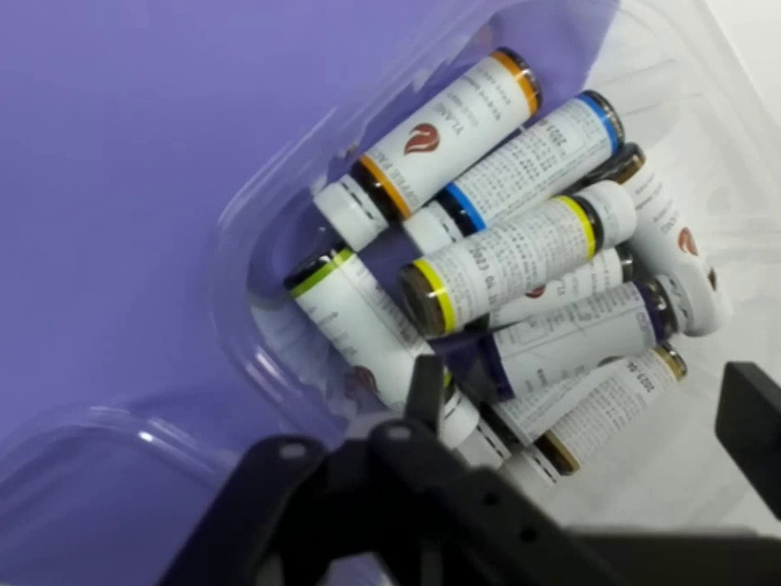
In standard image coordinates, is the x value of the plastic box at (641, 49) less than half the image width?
no
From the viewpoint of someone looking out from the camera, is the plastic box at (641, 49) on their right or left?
right
